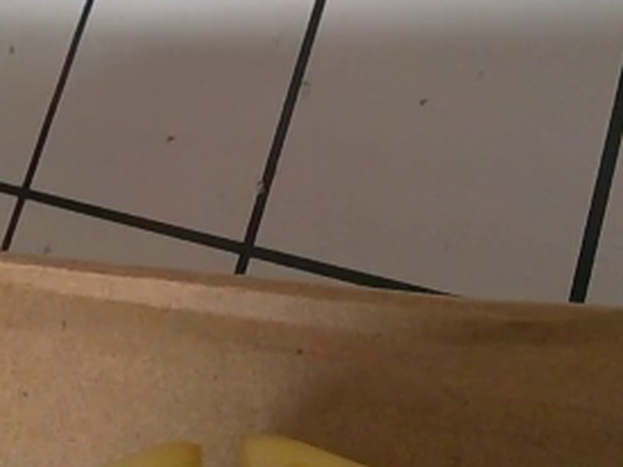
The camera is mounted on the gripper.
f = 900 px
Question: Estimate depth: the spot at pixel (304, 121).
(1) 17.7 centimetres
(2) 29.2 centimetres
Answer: 2

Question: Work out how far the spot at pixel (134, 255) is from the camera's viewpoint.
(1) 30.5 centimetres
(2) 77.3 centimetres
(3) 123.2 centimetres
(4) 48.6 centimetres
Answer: 1

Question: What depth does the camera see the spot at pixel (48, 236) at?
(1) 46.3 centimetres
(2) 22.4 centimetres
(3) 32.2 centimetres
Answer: 3

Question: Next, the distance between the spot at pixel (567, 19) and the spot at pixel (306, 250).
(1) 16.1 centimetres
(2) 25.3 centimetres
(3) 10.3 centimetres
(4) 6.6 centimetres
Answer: 3

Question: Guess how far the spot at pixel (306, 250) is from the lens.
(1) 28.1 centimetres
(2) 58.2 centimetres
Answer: 1

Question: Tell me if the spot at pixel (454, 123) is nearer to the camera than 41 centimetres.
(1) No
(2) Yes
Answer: 2

